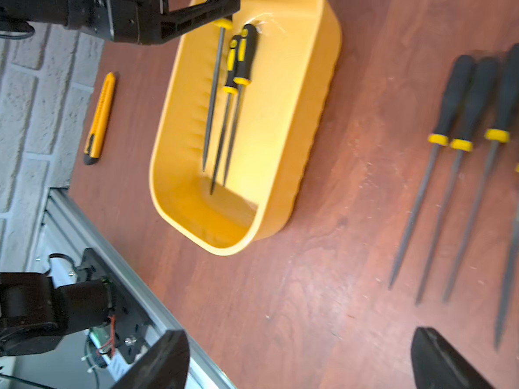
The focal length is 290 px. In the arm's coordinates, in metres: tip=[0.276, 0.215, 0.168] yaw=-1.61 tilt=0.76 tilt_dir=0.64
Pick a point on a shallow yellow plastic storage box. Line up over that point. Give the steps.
Shallow yellow plastic storage box: at (232, 216)
Going straight down, the gripper lands at: (407, 269)
Error right in the image ≈ -0.183 m
Error up in the image ≈ 0.036 m
Image right, in the arm's axes = (cos(yaw), sin(yaw)) = (cos(-1.61), sin(-1.61)) = (-0.039, -0.999)
Image up, in the arm's axes = (-sin(yaw), cos(yaw)) = (0.999, -0.039)
Move = error right * image right + error up * image up = -0.183 * (-0.039, -0.999) + 0.036 * (0.999, -0.039) = (0.043, 0.181) m
Target = tip + move = (0.276, 0.215) + (0.043, 0.181) = (0.319, 0.396) m
Distance to move = sqrt(0.043^2 + 0.181^2) = 0.186 m
Already lined up (within 0.02 m)? 0.186 >= 0.02, so no
